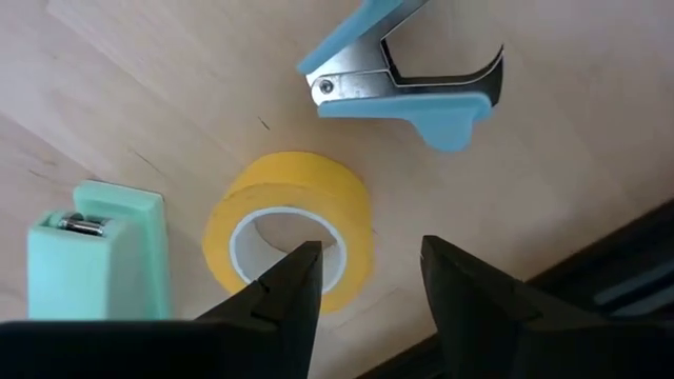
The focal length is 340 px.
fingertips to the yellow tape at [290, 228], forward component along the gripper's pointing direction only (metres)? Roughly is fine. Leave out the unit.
0.04

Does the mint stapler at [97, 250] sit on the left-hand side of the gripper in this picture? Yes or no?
Yes.

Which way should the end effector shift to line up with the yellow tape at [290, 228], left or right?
left

